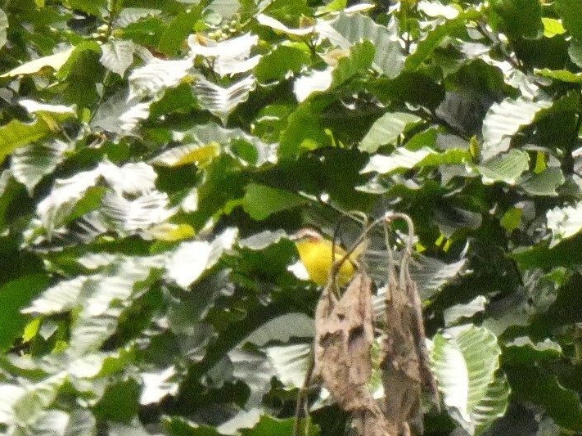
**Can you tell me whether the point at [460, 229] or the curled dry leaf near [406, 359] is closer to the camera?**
curled dry leaf near [406, 359]

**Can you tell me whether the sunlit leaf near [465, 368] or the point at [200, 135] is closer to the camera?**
sunlit leaf near [465, 368]

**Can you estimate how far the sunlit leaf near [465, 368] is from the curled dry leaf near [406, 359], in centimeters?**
12.0

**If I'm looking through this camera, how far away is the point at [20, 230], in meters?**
2.030

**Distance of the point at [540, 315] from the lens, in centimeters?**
196.6

